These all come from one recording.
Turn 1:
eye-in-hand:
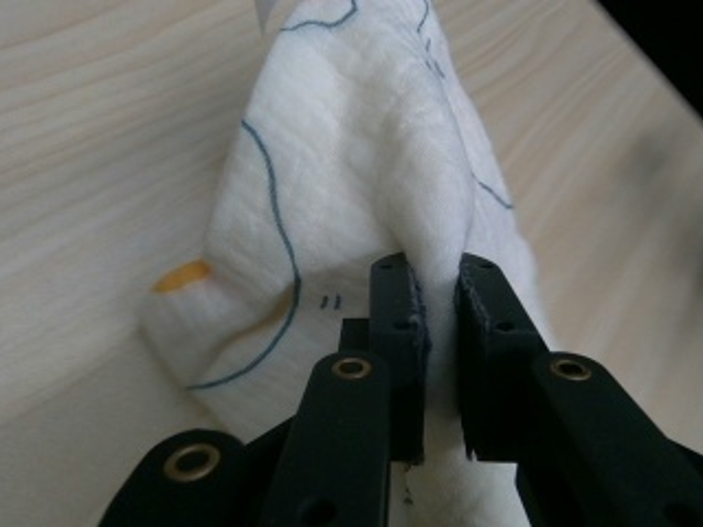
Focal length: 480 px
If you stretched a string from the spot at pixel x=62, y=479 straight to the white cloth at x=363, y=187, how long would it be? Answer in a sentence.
The Euclidean distance from the spot at pixel x=62, y=479 to the white cloth at x=363, y=187 measures 100mm.

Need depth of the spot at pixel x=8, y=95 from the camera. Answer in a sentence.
The camera sees the spot at pixel x=8, y=95 at a depth of 147mm.

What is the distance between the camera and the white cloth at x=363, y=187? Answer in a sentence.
From where the picture was taken, the white cloth at x=363, y=187 is about 99mm away.

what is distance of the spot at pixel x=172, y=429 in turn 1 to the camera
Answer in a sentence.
Measured from the camera, the spot at pixel x=172, y=429 in turn 1 is 127mm away.

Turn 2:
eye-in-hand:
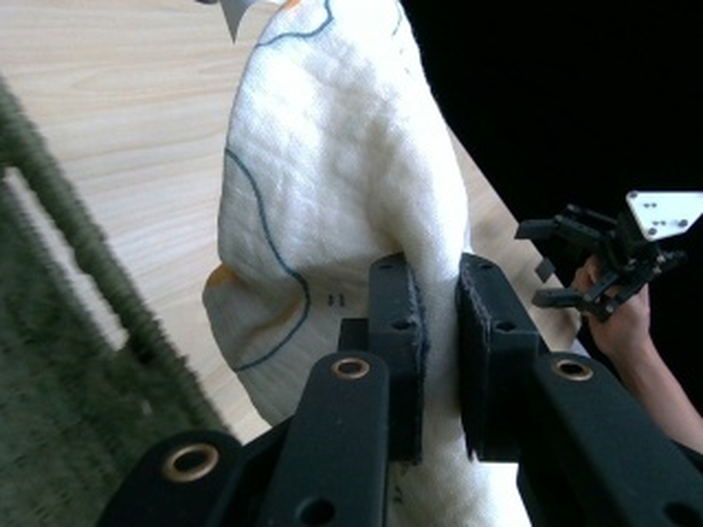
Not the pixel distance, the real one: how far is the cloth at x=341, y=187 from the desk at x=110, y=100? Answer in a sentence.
The segment joining the cloth at x=341, y=187 and the desk at x=110, y=100 has a length of 278mm.

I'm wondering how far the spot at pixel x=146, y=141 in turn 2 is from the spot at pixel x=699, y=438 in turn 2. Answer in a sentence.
The actual distance between the spot at pixel x=699, y=438 in turn 2 and the spot at pixel x=146, y=141 in turn 2 is close to 626mm.

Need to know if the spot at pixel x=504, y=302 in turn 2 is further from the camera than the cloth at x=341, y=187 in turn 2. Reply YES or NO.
NO

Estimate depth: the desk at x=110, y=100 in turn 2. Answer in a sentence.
From where the picture was taken, the desk at x=110, y=100 in turn 2 is about 328mm away.

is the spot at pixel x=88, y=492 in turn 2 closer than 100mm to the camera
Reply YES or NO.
NO

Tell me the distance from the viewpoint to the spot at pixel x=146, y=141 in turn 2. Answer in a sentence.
Looking through the camera, the spot at pixel x=146, y=141 in turn 2 is about 329mm away.

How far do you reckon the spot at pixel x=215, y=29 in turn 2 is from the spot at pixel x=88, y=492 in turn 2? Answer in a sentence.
As the crow flies, the spot at pixel x=215, y=29 in turn 2 to the spot at pixel x=88, y=492 in turn 2 is 367mm.

